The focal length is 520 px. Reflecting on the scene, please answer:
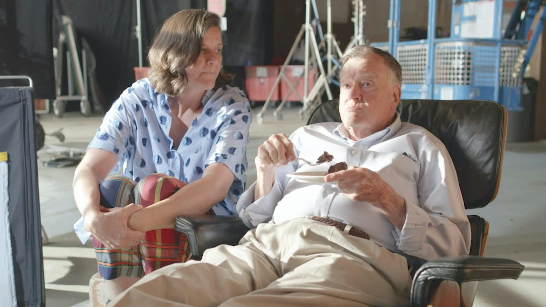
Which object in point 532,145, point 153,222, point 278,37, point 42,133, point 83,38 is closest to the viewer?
point 153,222

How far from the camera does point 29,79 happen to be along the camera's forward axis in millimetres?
1731

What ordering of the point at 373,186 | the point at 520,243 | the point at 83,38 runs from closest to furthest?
the point at 373,186 → the point at 520,243 → the point at 83,38

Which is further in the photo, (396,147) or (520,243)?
(520,243)

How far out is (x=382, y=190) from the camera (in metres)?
1.28

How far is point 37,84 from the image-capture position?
10.9ft

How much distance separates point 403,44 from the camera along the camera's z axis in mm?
5809

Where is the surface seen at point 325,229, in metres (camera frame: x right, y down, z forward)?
(0.13, 0.19, 1.31)

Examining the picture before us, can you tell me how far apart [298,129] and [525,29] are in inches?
198

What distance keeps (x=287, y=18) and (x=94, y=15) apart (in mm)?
3960

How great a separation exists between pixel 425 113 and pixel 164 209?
0.90 metres

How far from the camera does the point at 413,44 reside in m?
5.70

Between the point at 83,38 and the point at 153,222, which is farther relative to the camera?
the point at 83,38

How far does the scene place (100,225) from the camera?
4.80 ft

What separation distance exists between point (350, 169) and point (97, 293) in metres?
0.93

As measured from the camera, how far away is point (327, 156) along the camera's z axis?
1500 mm

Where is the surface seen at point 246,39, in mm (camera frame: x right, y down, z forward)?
(-475, -2040, 9312)

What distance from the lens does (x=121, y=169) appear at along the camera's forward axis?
6.66 ft

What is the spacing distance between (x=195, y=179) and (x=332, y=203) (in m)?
0.59

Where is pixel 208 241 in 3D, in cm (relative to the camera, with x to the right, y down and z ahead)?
(-17, 24, 141)

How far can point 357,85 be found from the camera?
1533 millimetres

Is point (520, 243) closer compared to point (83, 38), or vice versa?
point (520, 243)

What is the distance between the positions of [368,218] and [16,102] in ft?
3.68
